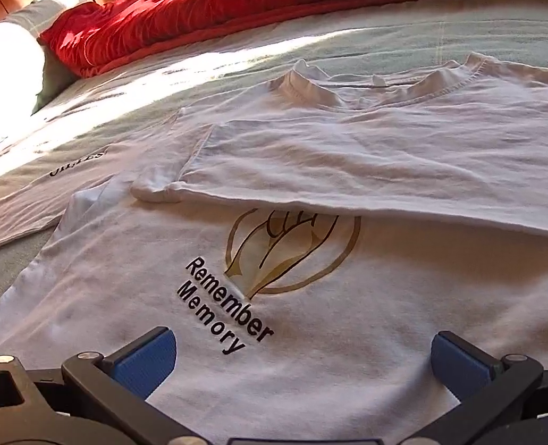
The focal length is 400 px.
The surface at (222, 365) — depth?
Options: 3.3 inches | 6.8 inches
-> 6.8 inches
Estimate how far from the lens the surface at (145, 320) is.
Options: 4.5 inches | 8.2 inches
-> 8.2 inches
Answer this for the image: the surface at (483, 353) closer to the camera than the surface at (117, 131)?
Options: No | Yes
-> Yes
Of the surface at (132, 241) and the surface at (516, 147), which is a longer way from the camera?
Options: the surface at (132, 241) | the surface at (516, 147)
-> the surface at (132, 241)
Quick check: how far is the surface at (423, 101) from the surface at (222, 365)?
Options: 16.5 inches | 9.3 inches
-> 9.3 inches
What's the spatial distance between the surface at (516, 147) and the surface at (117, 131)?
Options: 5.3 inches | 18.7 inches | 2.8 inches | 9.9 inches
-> 18.7 inches
